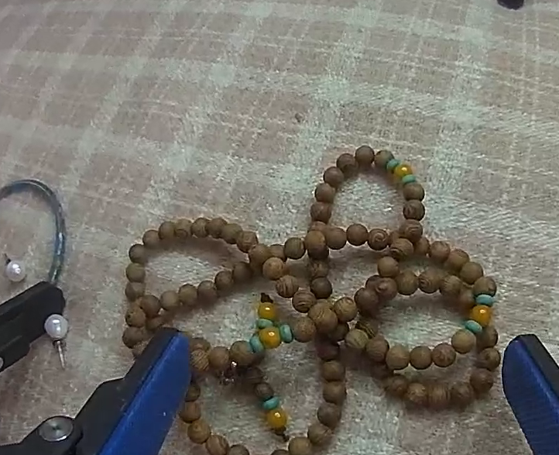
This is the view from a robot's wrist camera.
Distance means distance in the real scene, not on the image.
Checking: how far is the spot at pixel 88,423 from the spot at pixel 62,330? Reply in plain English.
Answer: The 3D distance between the spot at pixel 88,423 and the spot at pixel 62,330 comes to 0.087 m.
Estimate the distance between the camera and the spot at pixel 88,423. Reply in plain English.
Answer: Looking through the camera, the spot at pixel 88,423 is about 0.082 m away.
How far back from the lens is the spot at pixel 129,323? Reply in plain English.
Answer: From the look of it, the spot at pixel 129,323 is 0.149 m from the camera.
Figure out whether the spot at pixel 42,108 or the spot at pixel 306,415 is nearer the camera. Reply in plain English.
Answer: Between the spot at pixel 306,415 and the spot at pixel 42,108, the one that comes first in depth is the spot at pixel 306,415.
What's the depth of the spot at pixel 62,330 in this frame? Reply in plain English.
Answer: From the viewpoint of this photo, the spot at pixel 62,330 is 0.158 m away.
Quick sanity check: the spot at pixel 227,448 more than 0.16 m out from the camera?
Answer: no
